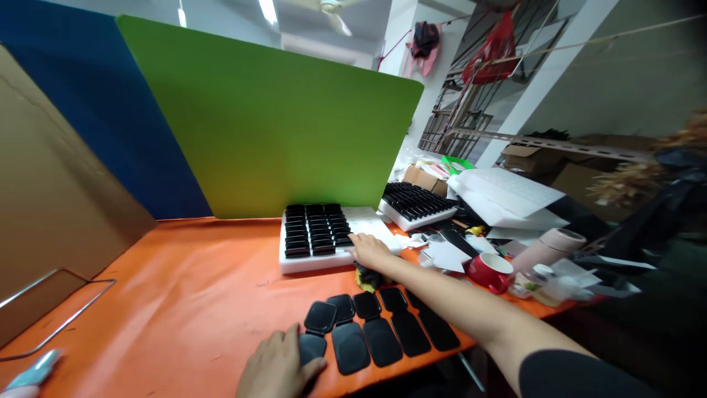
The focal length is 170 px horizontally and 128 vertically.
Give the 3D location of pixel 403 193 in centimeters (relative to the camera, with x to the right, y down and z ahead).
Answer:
(21.4, -2.4, 80.1)

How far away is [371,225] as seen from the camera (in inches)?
24.35

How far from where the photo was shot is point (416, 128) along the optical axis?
46.39 inches

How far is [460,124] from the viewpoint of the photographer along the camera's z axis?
250.6 cm

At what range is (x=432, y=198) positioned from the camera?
777mm

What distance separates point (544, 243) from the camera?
45.9 centimetres

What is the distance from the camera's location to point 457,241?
764 mm

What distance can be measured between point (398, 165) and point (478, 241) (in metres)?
0.72

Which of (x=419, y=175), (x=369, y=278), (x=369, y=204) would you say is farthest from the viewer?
(x=419, y=175)

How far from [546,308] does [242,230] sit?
0.92 metres

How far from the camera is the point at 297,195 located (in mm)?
607

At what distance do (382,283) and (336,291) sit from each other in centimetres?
11.5

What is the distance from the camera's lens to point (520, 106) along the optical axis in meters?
1.67

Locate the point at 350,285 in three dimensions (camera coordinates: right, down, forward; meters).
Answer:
(-0.017, 0.294, 0.439)

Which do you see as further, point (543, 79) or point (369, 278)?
point (543, 79)

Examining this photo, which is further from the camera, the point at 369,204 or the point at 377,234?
the point at 369,204

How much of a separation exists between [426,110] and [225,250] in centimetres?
142.7

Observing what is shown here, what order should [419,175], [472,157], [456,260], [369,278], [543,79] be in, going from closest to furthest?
[369,278]
[456,260]
[419,175]
[543,79]
[472,157]

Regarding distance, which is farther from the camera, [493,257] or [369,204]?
[369,204]

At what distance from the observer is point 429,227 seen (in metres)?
0.75

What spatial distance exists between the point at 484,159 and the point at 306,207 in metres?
2.28

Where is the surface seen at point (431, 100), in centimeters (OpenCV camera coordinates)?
(48.0, -83.0, 111.7)

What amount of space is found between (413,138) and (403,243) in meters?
0.95
